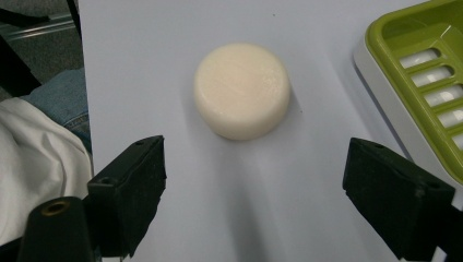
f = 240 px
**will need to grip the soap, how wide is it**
6.1 cm.

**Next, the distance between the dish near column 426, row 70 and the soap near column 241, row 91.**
15.2 cm.

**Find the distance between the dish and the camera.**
18.5 cm.

